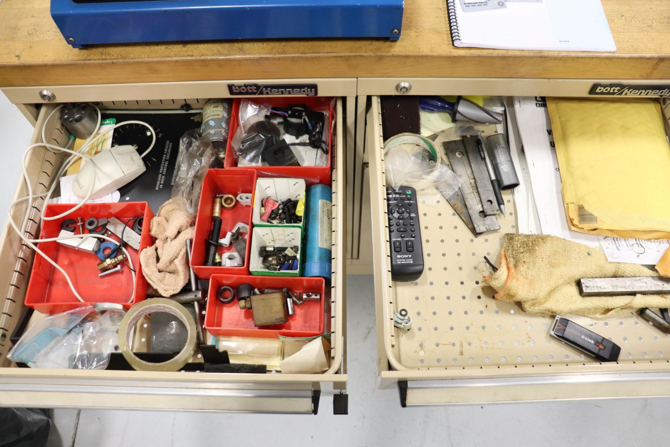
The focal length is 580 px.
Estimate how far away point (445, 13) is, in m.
0.850
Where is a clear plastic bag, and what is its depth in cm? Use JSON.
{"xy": [69, 340], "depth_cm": 84.0}
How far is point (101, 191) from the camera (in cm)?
93.9
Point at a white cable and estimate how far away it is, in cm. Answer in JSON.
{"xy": [52, 188], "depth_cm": 92.9}
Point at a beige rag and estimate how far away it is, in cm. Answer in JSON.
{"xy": [168, 248], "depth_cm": 88.2}
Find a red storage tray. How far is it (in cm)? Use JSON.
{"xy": [84, 263], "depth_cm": 91.2}
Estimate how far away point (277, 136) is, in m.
0.979
